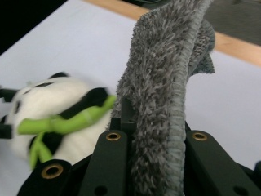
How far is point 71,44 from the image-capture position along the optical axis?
0.433 meters

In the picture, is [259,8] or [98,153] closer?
[98,153]

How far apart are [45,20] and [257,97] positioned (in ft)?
1.785

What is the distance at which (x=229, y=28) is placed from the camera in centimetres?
128.9

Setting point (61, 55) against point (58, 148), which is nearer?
point (58, 148)

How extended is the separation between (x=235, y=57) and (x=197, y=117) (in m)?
0.156

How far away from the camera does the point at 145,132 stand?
0.250ft

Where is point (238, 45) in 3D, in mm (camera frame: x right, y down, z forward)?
(219, -106, 356)

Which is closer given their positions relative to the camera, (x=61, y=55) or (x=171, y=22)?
(x=171, y=22)

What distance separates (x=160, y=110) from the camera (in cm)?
7.3

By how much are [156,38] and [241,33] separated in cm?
145.5

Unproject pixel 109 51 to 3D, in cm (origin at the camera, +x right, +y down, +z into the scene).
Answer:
(-4.8, -10.5, 39.8)

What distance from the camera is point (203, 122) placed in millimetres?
282

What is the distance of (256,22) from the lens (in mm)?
1267

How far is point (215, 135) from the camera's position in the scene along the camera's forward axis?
0.269 metres

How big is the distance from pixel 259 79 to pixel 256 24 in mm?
1283

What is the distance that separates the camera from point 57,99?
0.232 metres
